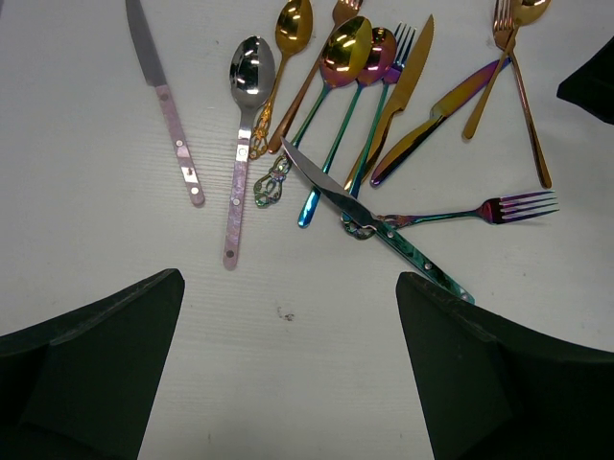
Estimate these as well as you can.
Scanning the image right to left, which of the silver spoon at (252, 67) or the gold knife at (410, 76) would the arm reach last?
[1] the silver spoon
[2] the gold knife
[1] the silver spoon
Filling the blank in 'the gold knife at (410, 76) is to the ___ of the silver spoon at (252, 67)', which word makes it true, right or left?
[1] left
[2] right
[2] right
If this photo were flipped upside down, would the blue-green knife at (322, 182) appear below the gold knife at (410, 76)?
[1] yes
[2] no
[2] no
